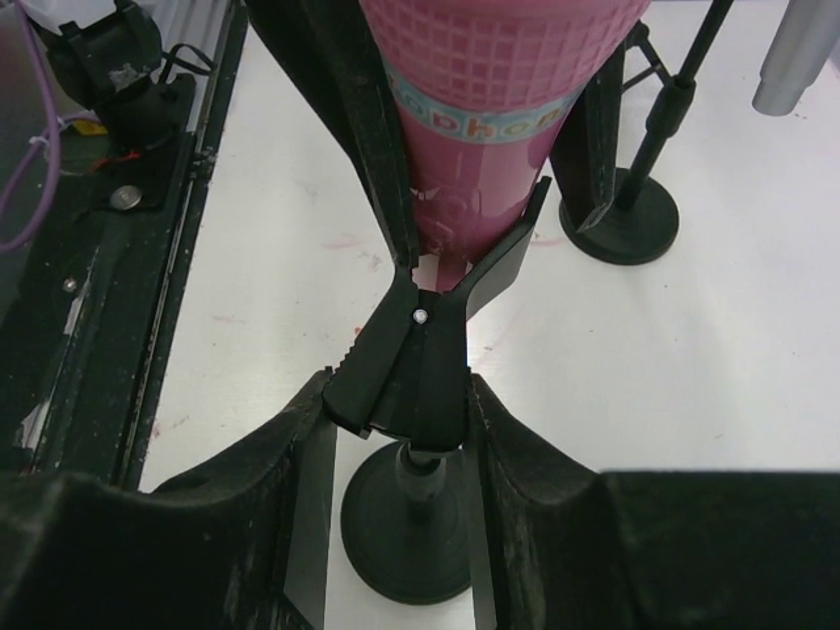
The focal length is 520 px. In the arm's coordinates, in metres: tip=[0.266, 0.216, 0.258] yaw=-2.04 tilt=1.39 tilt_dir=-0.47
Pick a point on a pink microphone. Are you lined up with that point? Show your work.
Pink microphone: at (488, 75)
Going straight down, the gripper lands at: (402, 385)
Offset right in the picture ≈ 0.014 m
Offset up in the picture ≈ 0.006 m
Picture right, in the arm's axes = (cos(yaw), sin(yaw)) = (cos(-2.04), sin(-2.04)) = (-0.452, -0.892)
Picture up, in the arm's axes = (-sin(yaw), cos(yaw)) = (0.892, -0.452)
Move = offset right × picture right + offset up × picture up = 0.014 × (-0.452, -0.892) + 0.006 × (0.892, -0.452) = (-0.001, -0.015) m
New position = tip + move = (0.266, 0.216) + (-0.001, -0.015) = (0.265, 0.201) m
Length of the move = √((-0.001)² + (-0.015)²) = 0.015 m
Lined up (within 0.02 m)? 0.015 < 0.02, so yes
